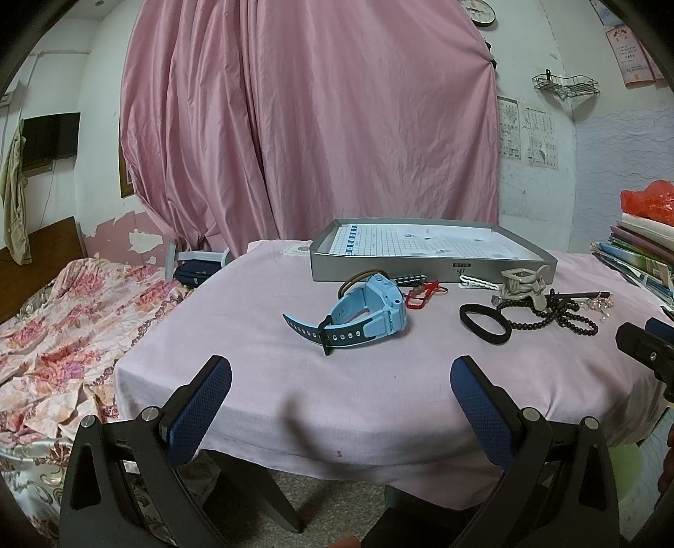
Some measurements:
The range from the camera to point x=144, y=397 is 161 mm.
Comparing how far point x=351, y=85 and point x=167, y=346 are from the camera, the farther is point x=351, y=85.
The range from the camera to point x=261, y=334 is 215 mm.
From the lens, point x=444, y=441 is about 123 mm away.
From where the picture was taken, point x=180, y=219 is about 1008 mm away.
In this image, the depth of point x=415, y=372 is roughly 167 mm.
